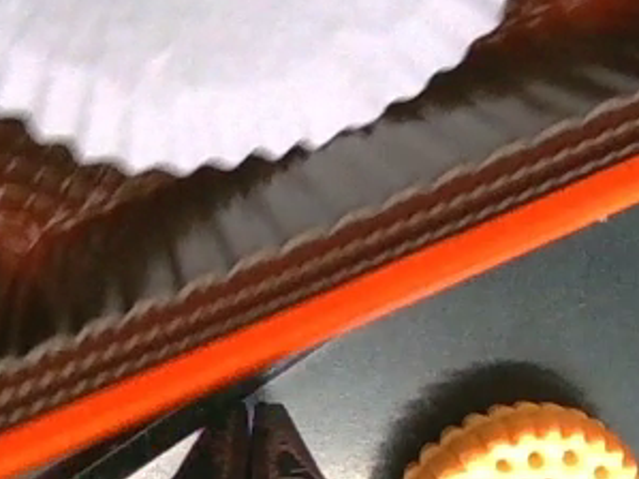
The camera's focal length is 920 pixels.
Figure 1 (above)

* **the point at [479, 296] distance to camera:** 15.5 centimetres
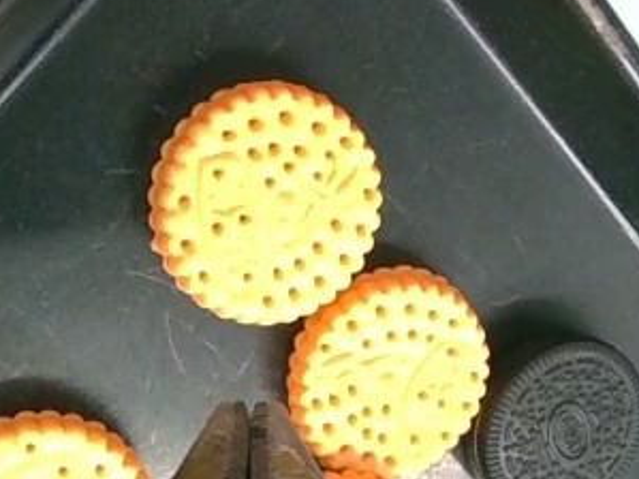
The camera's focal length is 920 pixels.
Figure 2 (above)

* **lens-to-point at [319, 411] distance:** 19.7 centimetres
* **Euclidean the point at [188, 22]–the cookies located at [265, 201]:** 3.8 centimetres
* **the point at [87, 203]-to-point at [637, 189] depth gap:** 4.1 centimetres
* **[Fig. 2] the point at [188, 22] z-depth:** 18.1 centimetres
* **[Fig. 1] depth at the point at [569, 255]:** 15.7 centimetres
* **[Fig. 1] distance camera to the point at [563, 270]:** 15.7 centimetres
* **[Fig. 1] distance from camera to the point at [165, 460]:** 15.3 centimetres
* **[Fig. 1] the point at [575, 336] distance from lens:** 16.2 centimetres
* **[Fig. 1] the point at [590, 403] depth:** 16.6 centimetres
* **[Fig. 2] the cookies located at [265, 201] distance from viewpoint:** 18.3 centimetres
